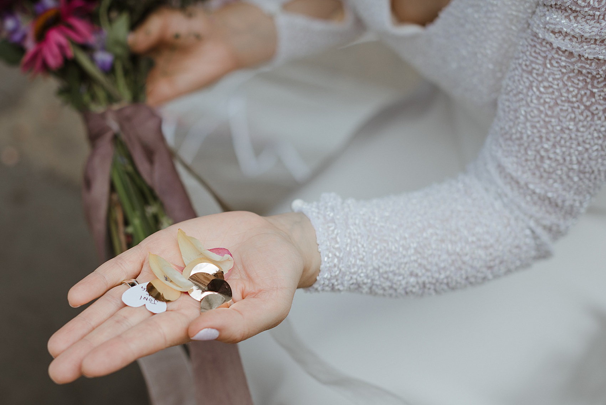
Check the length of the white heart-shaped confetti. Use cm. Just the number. 2.6
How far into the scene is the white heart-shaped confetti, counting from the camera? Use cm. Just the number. 35.7
